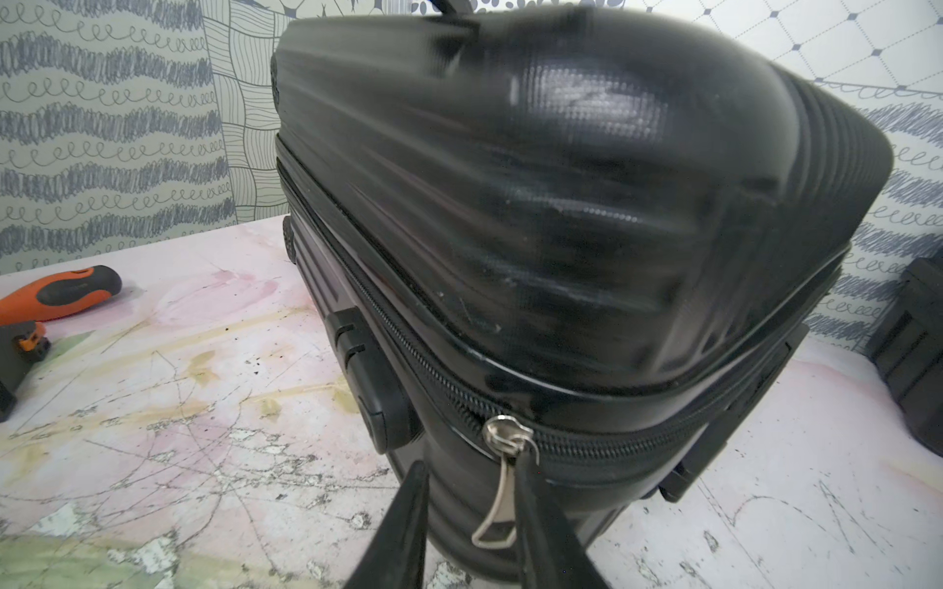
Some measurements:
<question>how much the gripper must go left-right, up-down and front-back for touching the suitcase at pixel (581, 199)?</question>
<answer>Your fingertips get to the suitcase at pixel (581, 199) if you move the hand 2.3 cm right, 7.3 cm up and 0.7 cm forward.</answer>
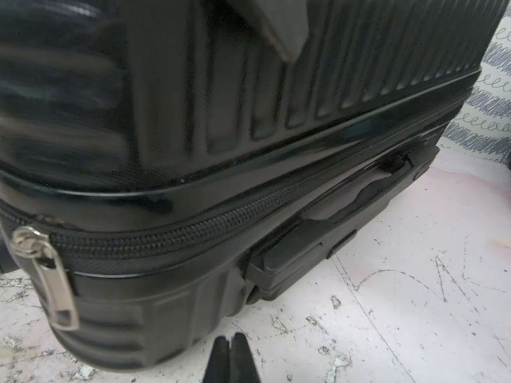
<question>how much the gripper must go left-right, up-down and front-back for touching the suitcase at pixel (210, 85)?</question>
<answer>Your fingertips get to the suitcase at pixel (210, 85) if you move the hand 0.5 cm left, 7.2 cm up and 3.0 cm forward.</answer>
